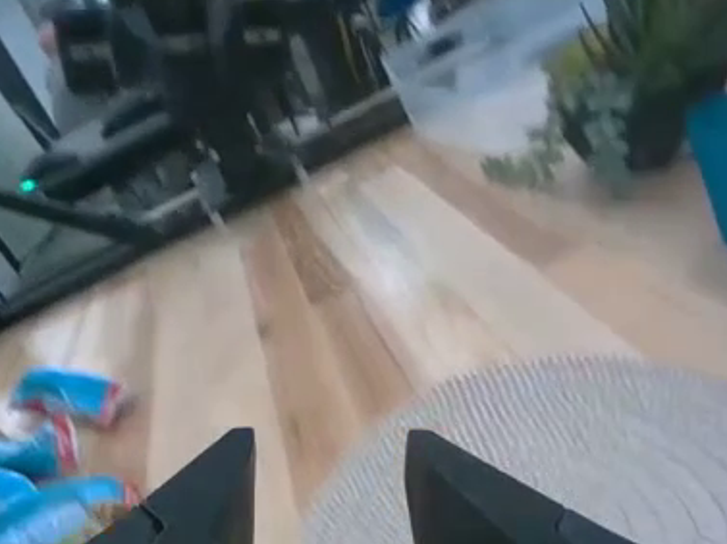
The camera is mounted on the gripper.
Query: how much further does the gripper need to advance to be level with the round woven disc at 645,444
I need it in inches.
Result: 4.4 in
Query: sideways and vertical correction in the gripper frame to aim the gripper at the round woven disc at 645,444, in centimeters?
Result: 12.9 cm to the right / 6.1 cm down
